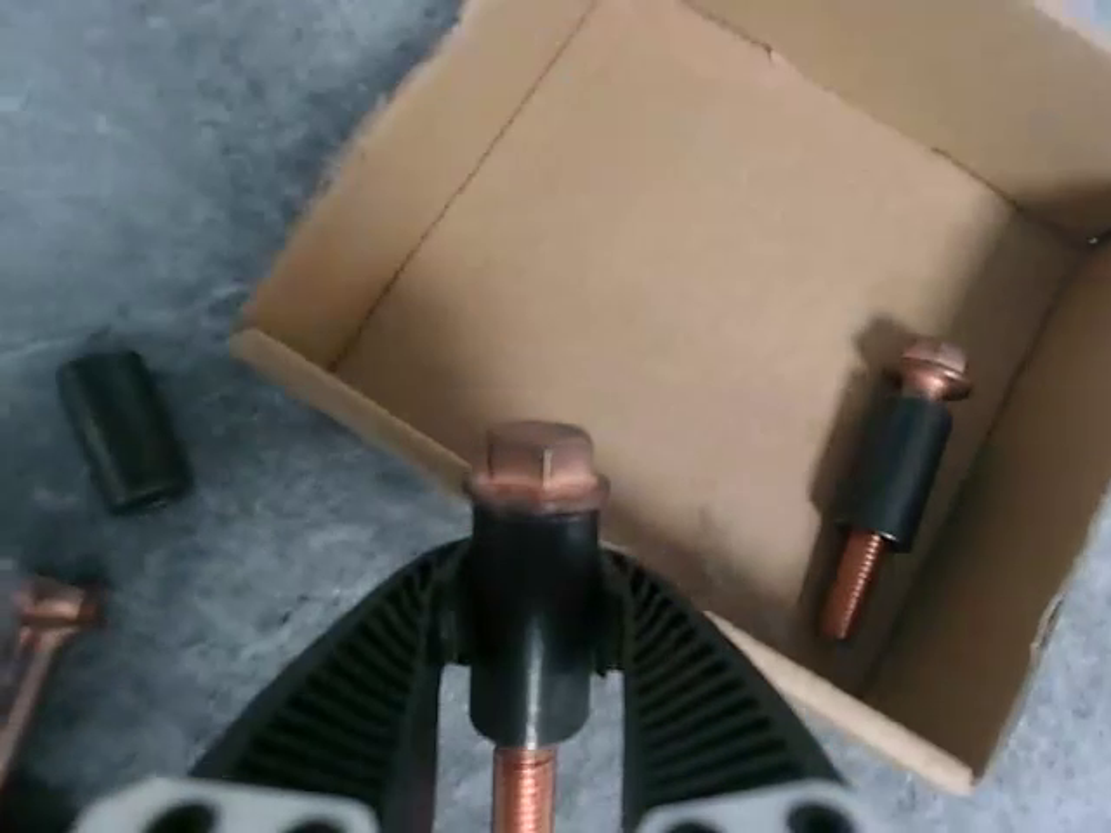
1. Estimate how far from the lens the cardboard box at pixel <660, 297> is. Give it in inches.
~8.5 inches
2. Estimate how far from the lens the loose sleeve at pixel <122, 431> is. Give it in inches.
~7.1 inches
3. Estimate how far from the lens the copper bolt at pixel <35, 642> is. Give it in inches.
~6.7 inches
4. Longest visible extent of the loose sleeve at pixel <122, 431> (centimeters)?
~4.0 centimeters
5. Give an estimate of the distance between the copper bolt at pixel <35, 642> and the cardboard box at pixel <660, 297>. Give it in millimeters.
~170 millimeters
